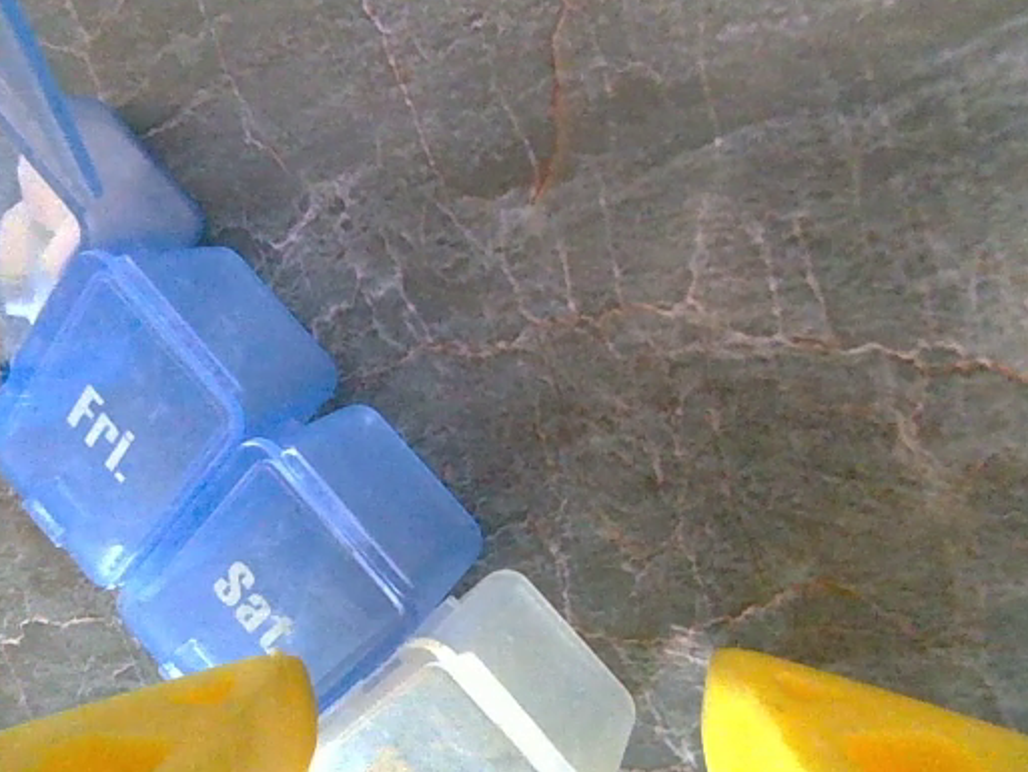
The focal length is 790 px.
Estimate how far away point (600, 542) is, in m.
0.10
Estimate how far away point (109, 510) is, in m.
0.10
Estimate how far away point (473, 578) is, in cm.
10.5
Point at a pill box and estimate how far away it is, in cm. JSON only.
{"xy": [235, 500], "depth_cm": 8.9}
